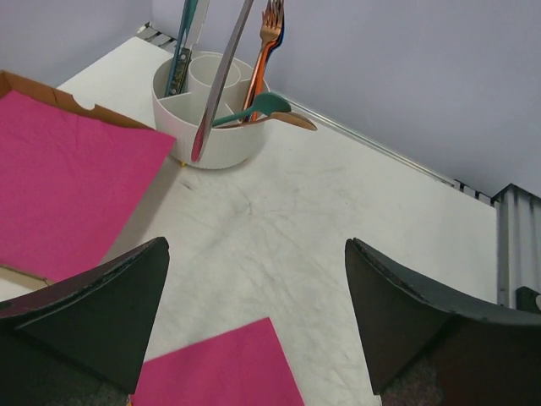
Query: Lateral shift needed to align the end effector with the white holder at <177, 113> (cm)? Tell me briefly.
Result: Should be 11.2 centimeters left.
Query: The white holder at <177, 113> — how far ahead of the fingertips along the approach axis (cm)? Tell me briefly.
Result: About 26.6 centimeters, forward only.
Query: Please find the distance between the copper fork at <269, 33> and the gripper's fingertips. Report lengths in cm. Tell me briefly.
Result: Something like 38.0 centimeters.
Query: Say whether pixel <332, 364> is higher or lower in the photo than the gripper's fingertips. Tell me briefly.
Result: Pixel <332, 364> is lower in the photo.
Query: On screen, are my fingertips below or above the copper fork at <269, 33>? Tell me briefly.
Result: The fingertips appear below the copper fork at <269, 33> in the camera image.
